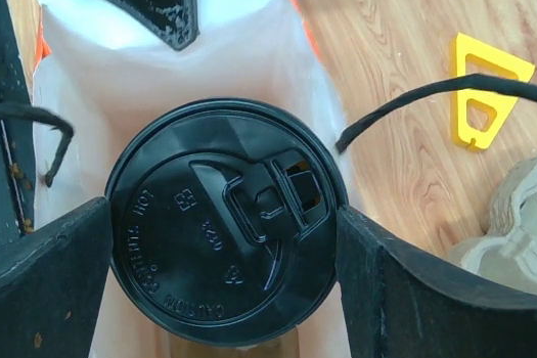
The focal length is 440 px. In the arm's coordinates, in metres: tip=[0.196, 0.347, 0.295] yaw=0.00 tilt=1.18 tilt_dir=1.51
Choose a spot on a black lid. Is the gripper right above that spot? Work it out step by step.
Black lid: at (227, 193)
Spot straight below the gripper: (222, 211)
Offset right in the image ~ 0.000 m
Offset up in the image ~ 0.005 m
Image right, in the arm's axes = (cos(yaw), sin(yaw)) = (cos(0.00), sin(0.00)) = (1.000, 0.000)
Image up, in the arm's axes = (-sin(yaw), cos(yaw)) = (0.000, 1.000)
Move = offset right * image right + offset up * image up = 0.000 * (1.000, 0.000) + 0.005 * (0.000, 1.000) = (0.000, 0.005) m
Goal = tip + move = (0.196, 0.347) + (0.000, 0.005) = (0.196, 0.352) m
Length of the move = sqrt(0.000**2 + 0.005**2) = 0.005 m
Lined up (within 0.02 m)? 0.005 < 0.02, so yes
